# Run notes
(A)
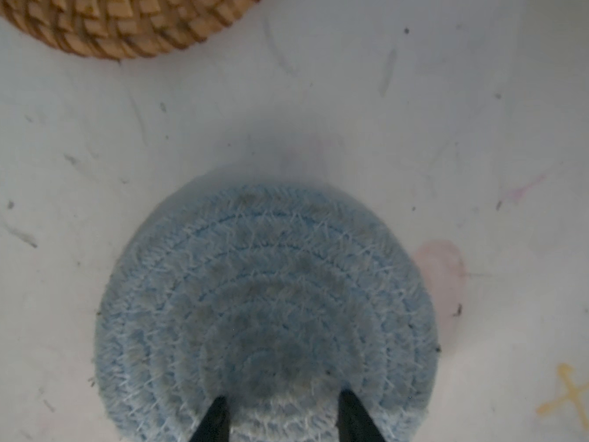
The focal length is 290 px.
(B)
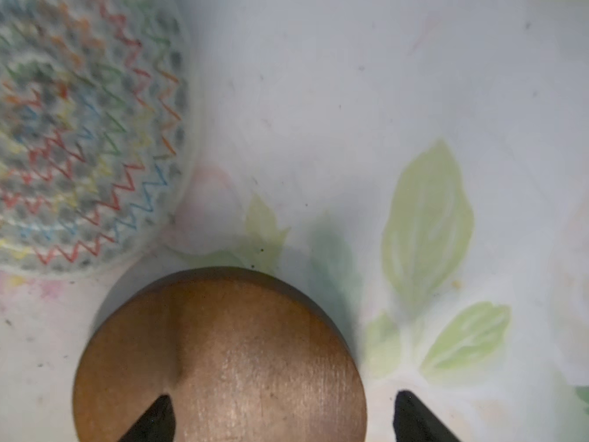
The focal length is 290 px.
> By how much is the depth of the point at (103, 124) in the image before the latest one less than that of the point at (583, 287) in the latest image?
2.4 cm.
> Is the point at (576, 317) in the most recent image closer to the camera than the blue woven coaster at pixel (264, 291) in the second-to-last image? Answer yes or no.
No.
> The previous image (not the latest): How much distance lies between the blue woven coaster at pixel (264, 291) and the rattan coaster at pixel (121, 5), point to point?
8.8 cm.
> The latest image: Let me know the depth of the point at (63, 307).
10.5 cm.
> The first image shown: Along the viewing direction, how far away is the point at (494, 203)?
9.6 cm.
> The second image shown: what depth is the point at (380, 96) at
9.8 cm.
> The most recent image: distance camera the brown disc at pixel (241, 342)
9.8 cm.
